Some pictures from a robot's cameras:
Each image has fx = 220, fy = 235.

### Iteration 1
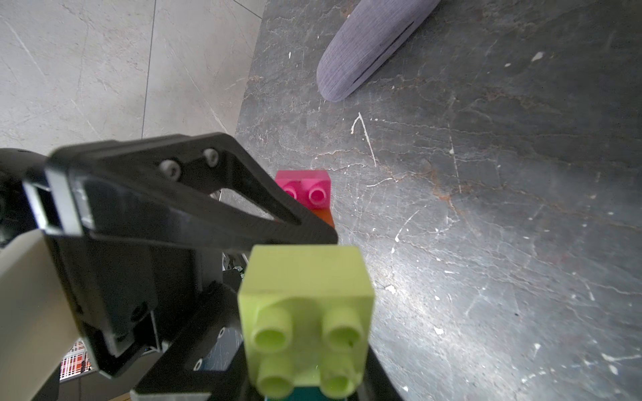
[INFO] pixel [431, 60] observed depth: 9 inches
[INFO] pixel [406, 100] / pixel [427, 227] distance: 5 inches

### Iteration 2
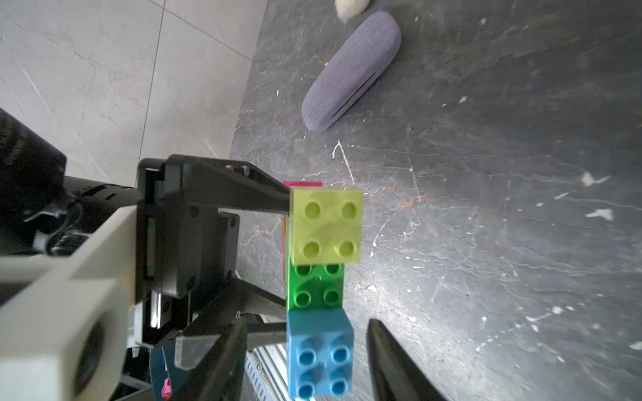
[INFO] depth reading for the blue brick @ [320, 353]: 4 inches
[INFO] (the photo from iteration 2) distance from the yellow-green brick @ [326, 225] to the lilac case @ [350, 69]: 10 inches
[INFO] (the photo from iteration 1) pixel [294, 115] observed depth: 15 inches

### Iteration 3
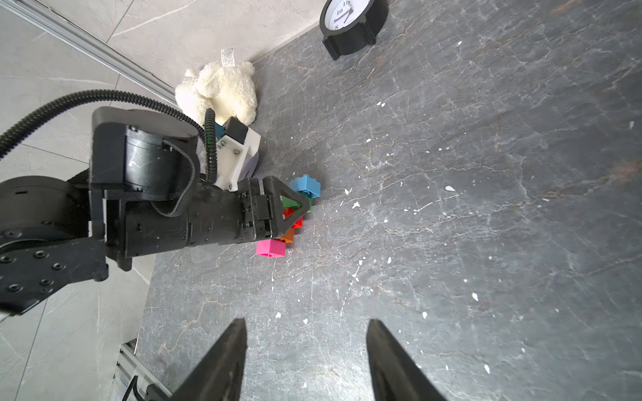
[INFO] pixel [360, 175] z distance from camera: 13 inches
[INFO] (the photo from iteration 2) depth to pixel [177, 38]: 20 inches
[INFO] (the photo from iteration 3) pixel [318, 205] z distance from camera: 14 inches
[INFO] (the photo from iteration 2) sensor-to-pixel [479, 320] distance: 8 inches
